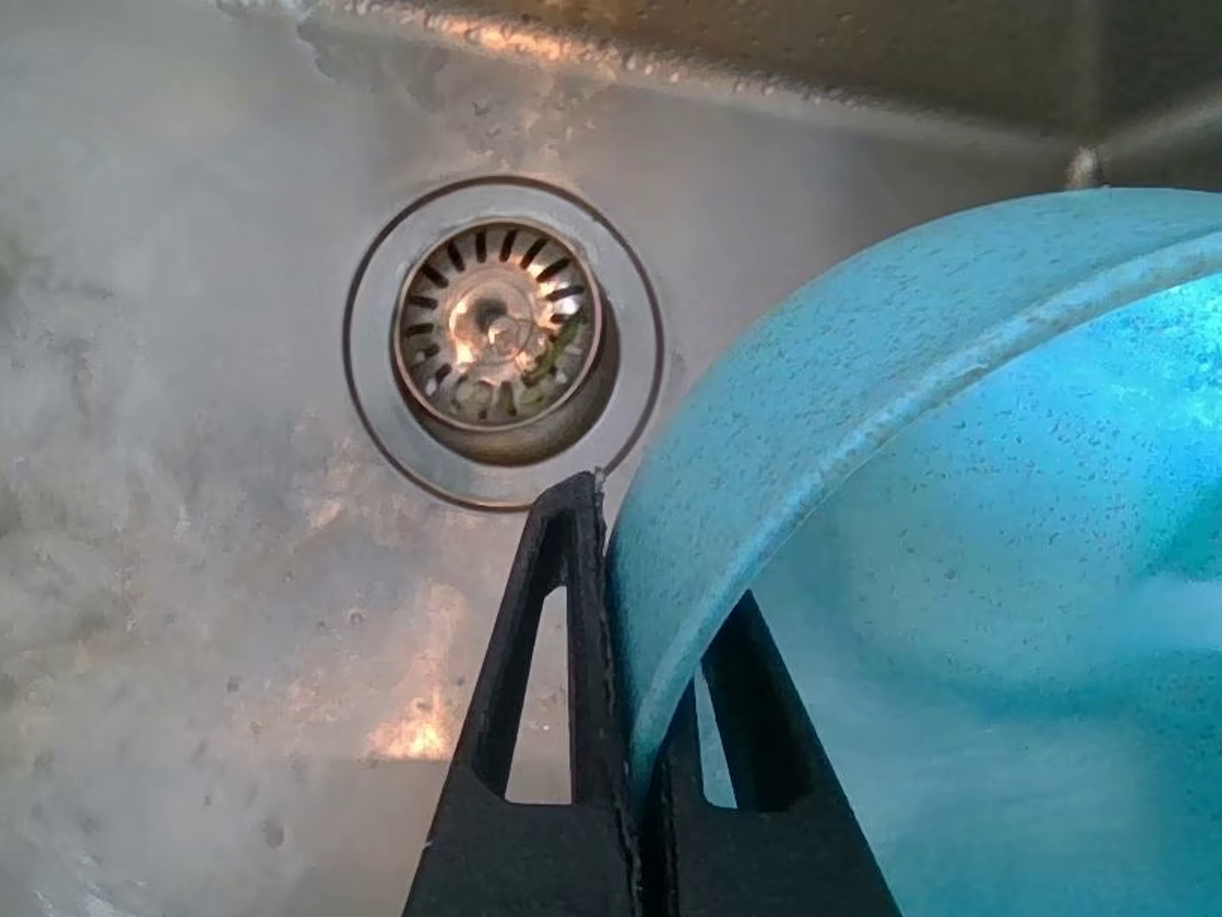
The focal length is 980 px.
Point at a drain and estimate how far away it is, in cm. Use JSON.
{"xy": [501, 295], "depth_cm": 34.4}
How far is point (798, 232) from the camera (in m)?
0.371
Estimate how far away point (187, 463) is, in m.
0.320
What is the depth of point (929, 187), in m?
0.382
